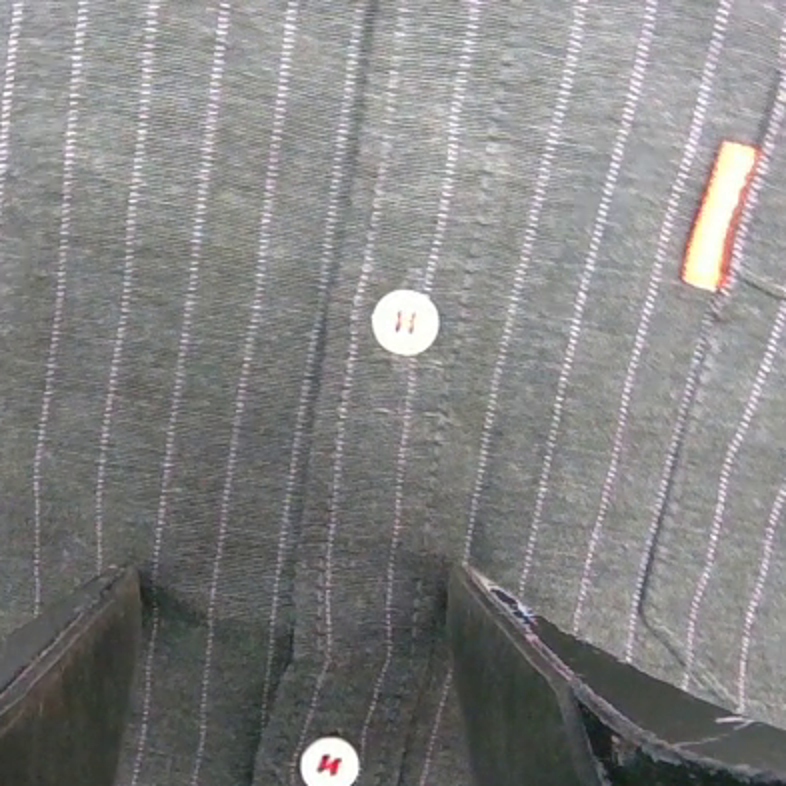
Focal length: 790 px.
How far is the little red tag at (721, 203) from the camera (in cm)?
13.3
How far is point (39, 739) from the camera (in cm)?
9.0
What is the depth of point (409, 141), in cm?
13.6
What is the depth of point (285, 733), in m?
0.149
